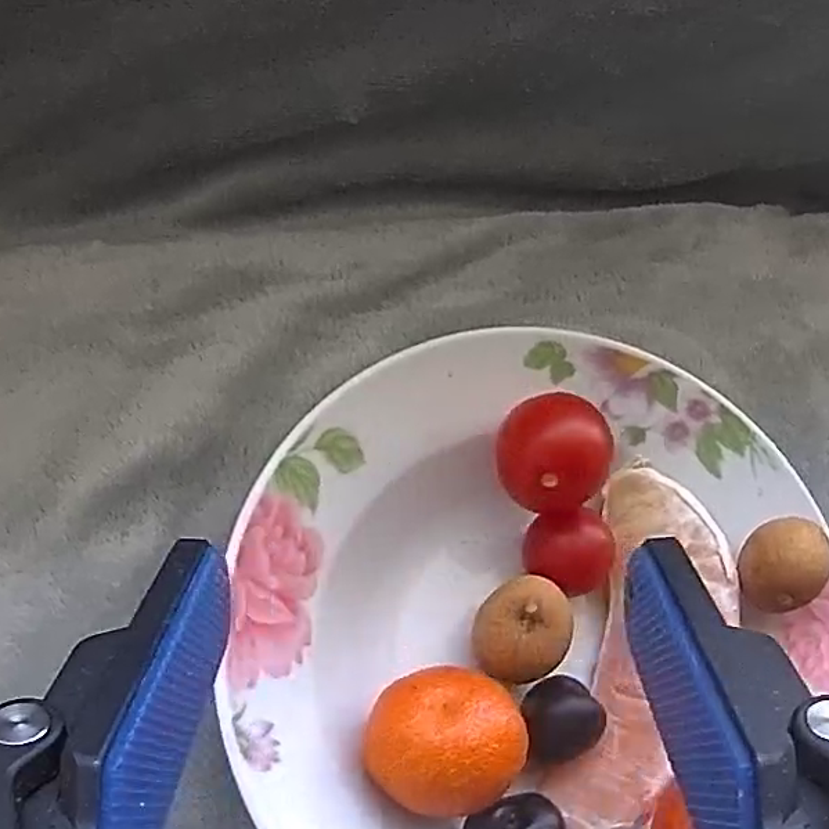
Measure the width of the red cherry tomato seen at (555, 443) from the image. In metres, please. About 0.030m, judging by the image.
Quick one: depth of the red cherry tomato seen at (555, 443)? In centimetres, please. I'd estimate 21.2cm.
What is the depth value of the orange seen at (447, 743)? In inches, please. Its depth is about 6.7in.
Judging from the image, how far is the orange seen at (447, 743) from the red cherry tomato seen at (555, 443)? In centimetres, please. About 8.0cm.
